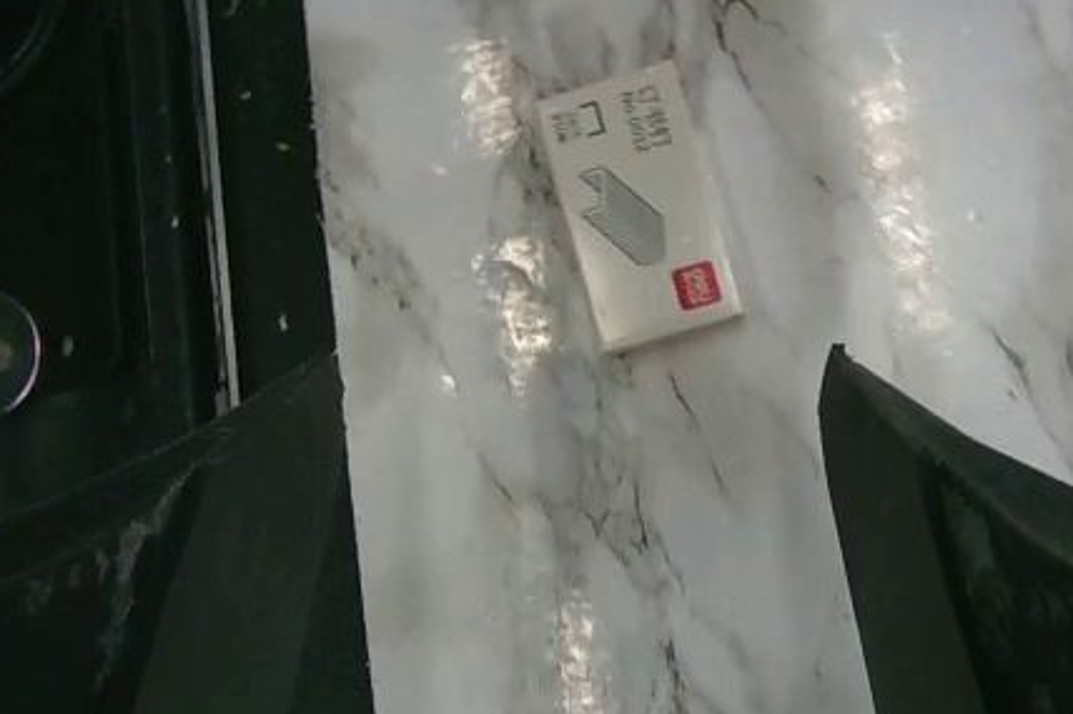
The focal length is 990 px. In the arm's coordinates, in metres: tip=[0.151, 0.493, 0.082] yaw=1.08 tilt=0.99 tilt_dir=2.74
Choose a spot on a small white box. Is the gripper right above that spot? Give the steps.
Small white box: pixel (638, 239)
Spot straight below the gripper: (633, 386)
Offset right in the picture: about 0.004 m
Offset up in the picture: about 0.029 m
Picture right, in the arm's axes = (cos(yaw), sin(yaw)) = (cos(1.08), sin(1.08)) = (0.471, 0.882)
Picture up, in the arm's axes = (-sin(yaw), cos(yaw)) = (-0.882, 0.471)
Move = offset right * picture right + offset up * picture up = 0.004 * (0.471, 0.882) + 0.029 * (-0.882, 0.471) = (-0.024, 0.017) m
Target = tip + move = (0.151, 0.493) + (-0.024, 0.017) = (0.127, 0.510) m
Distance to move = sqrt((-0.024)^2 + 0.017^2) = 0.029 m
Lined up (within 0.02 m)? 0.029 >= 0.02, so no
